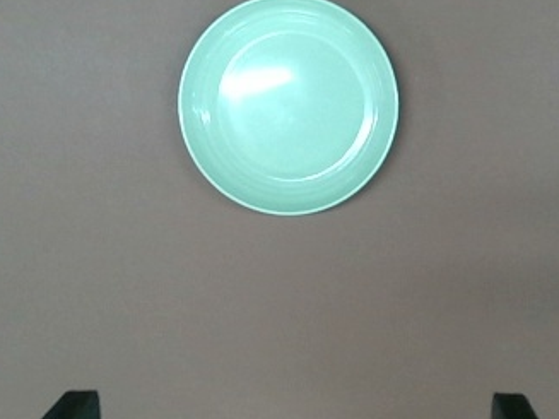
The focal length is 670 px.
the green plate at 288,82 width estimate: 20.0 cm
